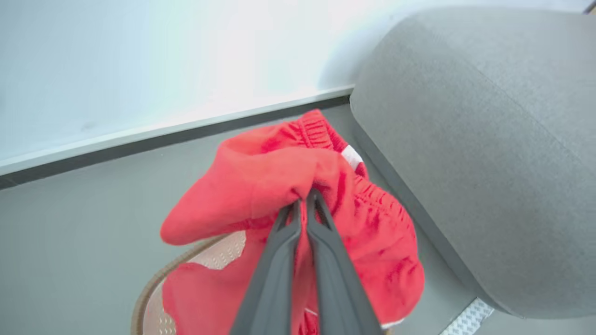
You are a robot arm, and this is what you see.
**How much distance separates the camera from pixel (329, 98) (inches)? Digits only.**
26.8

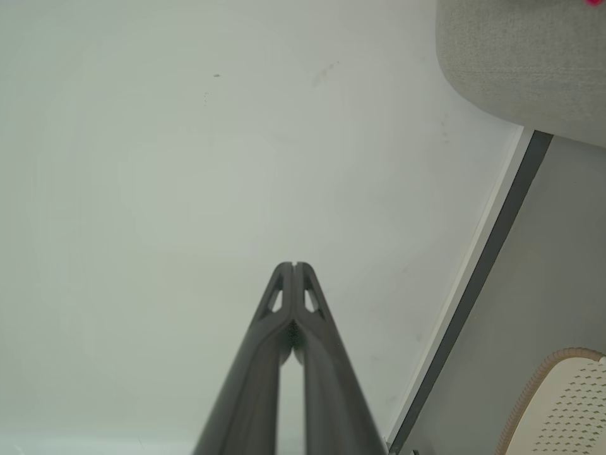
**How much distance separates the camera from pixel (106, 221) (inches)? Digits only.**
22.7

